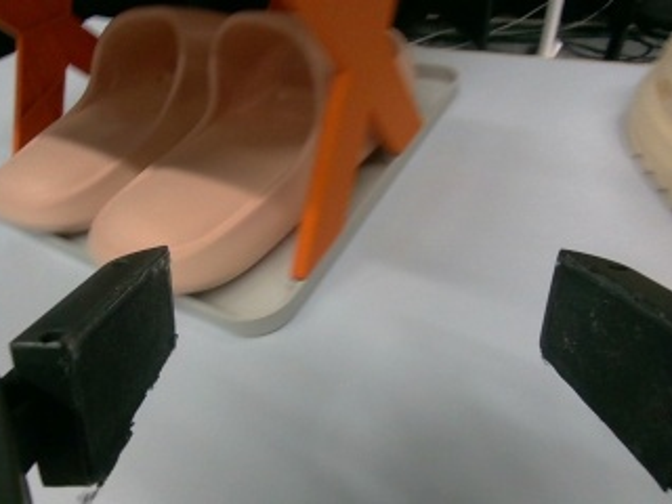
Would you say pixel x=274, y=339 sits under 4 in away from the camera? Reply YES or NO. NO
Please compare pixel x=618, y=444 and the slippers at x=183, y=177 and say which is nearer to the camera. Pixel x=618, y=444 is closer.
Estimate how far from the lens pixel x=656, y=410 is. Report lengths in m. Around 0.07 m.
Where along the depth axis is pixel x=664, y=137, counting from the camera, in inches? Approximately 9 in.
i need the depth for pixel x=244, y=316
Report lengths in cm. About 21 cm from the camera.
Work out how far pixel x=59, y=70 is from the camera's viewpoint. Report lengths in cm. Roughly 31 cm from the viewpoint.
